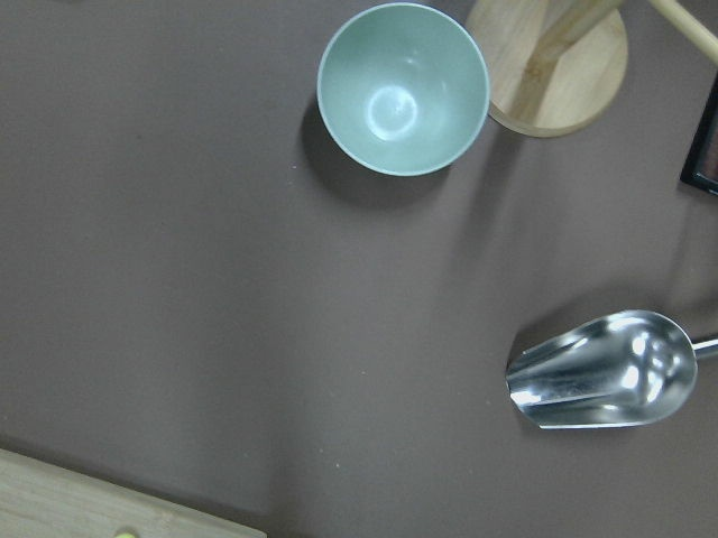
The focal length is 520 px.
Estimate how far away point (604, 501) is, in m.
0.472
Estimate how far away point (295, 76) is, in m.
0.448
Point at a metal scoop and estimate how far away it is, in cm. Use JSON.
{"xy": [619, 370], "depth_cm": 44.4}
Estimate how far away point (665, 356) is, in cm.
44.1
